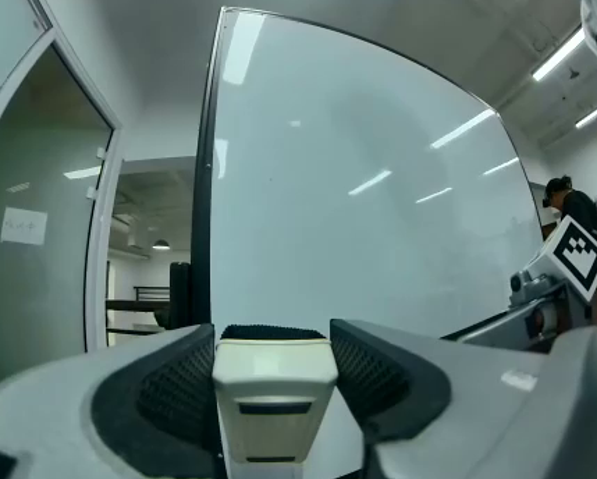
Query: Which has the larger depth value, the eraser at (267, 418) or the surface at (131, 283)? Reply in plain English.
Result: In this photo, of the eraser at (267, 418) and the surface at (131, 283), the more distant one is the surface at (131, 283).
Query: Is the distance from the camera to the surface at (305, 82) smaller than the distance from the camera to the surface at (171, 95)? True or false?
Result: True
Query: how far past the surface at (274, 34) is the surface at (191, 116), depth-wise
Answer in mm. Reply in plain English.
Result: The front-to-back separation from the surface at (274, 34) back to the surface at (191, 116) is 1163 mm.
Query: What depth would a depth sensor at the camera report for the surface at (416, 251)? Answer in mm. Reply in plain English.
Result: The range from the camera to the surface at (416, 251) is 306 mm.
Query: What's the as-the-crow-flies distance from the surface at (305, 82) to the eraser at (267, 418)? Answer in mm. Reply in plain English.
Result: The vector from the surface at (305, 82) to the eraser at (267, 418) has a length of 413 mm.
Query: Give me the depth of the surface at (427, 273). Answer in mm. Reply in plain English.
Result: The distance from the camera to the surface at (427, 273) is 306 mm.
Query: how far away is the surface at (191, 116) from the surface at (171, 95)
Answer in mm. Reply in plain English.
Result: The estimated distance from the surface at (191, 116) to the surface at (171, 95) is 363 mm.
